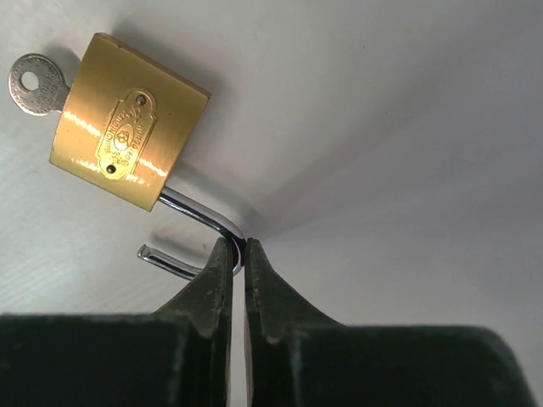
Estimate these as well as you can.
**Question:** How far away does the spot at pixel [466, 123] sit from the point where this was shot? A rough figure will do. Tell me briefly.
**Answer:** The spot at pixel [466, 123] appears at a camera distance of 134 mm.

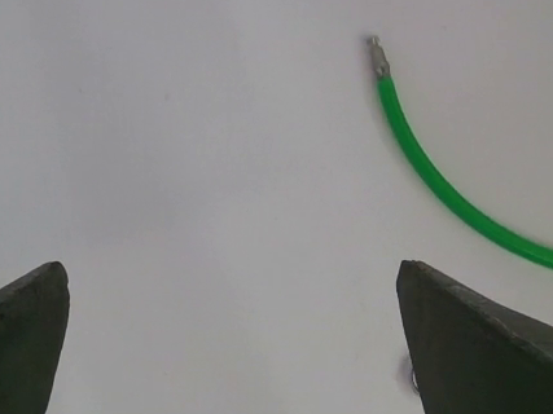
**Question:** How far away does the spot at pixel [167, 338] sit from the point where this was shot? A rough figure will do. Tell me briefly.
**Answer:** The spot at pixel [167, 338] appears at a camera distance of 373 mm.

